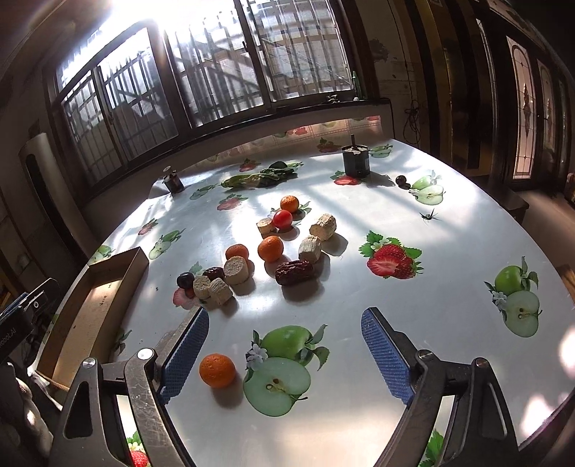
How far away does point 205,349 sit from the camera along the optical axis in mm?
207

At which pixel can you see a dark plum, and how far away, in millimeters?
[186, 280], 281 millimeters

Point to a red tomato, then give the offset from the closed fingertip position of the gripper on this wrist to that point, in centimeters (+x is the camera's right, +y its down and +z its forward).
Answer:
[283,219], offset (-0.2, -8.0, 20.4)

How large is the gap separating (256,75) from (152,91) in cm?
77.8

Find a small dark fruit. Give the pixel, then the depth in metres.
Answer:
(401, 180), 0.364 metres

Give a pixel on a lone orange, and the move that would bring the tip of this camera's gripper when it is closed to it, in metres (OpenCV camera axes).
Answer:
(217, 370), offset (-0.058, 0.069, 0.035)

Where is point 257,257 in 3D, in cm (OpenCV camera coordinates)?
(-3.7, 1.3, 30.7)

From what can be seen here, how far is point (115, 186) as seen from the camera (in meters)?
1.376

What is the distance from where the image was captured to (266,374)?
0.174 metres

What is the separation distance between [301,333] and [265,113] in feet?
4.672

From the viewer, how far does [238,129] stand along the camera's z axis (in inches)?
47.26

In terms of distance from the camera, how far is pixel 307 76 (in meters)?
1.096

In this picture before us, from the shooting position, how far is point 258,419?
0.463ft

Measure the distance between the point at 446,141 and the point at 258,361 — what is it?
1.437 metres

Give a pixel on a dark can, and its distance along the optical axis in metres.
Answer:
[356, 162], 0.419 metres

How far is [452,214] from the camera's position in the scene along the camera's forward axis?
262 mm

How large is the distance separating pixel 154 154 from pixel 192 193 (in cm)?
116.6

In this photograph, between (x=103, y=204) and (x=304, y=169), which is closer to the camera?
(x=304, y=169)

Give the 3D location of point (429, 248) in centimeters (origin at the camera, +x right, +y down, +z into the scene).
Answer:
(18.3, 0.0, 23.5)

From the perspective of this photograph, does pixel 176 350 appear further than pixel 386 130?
No

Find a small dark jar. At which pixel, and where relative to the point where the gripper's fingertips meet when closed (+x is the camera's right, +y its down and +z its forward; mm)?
(174,182), offset (-398, -274, 577)

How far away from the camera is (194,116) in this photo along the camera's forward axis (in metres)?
1.270
